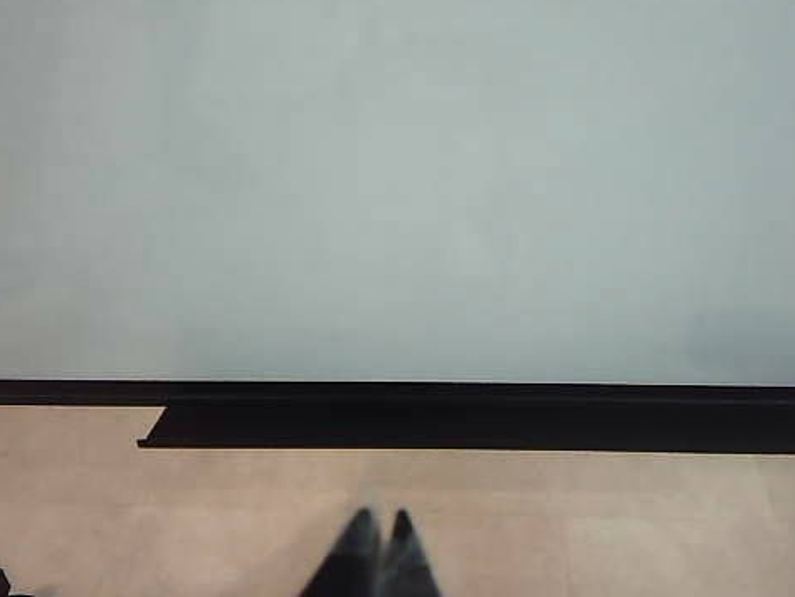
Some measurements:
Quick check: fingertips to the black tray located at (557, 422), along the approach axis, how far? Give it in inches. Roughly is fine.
13 inches
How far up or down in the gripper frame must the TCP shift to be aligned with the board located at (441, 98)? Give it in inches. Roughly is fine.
3 inches down
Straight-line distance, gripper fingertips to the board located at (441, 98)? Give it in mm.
372 millimetres
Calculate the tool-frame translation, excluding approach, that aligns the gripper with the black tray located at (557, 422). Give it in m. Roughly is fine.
0.08 metres to the right; 0.27 metres down
